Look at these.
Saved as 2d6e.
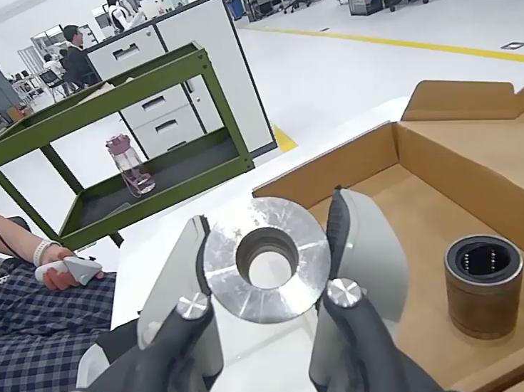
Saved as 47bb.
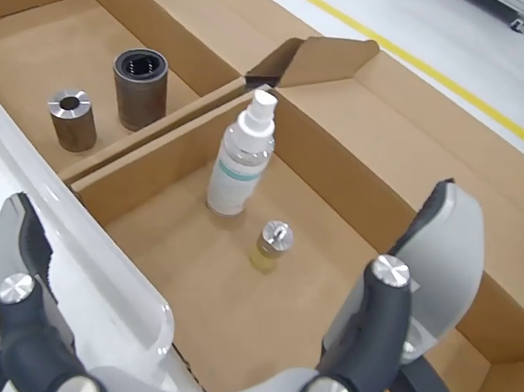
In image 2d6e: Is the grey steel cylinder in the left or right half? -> right
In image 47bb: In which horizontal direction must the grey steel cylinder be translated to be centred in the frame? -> right
